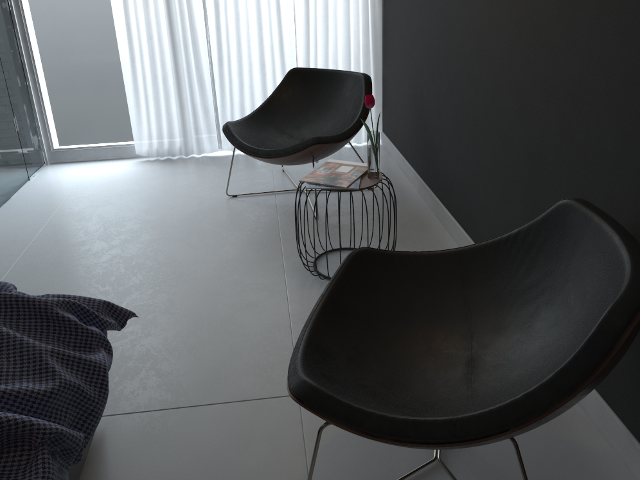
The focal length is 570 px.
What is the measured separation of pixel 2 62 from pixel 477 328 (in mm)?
3386

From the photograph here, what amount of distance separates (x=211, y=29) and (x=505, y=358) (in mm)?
3184

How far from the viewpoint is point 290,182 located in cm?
364

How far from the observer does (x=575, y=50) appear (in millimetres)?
1598

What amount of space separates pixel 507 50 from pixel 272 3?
2.26 meters

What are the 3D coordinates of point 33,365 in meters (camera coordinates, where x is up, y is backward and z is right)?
(-0.25, -1.18, -0.59)

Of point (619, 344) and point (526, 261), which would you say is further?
point (526, 261)

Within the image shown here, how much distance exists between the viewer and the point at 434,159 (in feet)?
10.0

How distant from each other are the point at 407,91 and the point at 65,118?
2481 mm

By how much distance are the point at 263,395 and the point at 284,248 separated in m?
1.03

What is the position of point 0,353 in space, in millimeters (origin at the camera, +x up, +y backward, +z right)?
(-229, -1174, -649)

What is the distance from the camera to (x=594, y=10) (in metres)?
1.48

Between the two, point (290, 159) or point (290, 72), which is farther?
point (290, 72)

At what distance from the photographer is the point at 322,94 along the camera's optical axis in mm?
3512

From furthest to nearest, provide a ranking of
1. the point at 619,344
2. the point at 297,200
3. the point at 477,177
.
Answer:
the point at 297,200, the point at 477,177, the point at 619,344

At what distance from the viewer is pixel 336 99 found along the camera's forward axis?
3.45 meters

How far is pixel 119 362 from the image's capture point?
207cm

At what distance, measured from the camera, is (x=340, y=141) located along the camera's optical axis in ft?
9.87

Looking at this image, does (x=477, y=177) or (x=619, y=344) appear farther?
(x=477, y=177)

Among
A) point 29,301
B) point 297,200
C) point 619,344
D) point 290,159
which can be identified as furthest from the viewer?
point 297,200

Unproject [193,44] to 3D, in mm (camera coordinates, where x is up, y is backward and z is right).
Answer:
(1342, -3806, -874)

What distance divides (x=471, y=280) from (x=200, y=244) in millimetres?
1584

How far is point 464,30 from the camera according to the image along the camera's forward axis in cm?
241
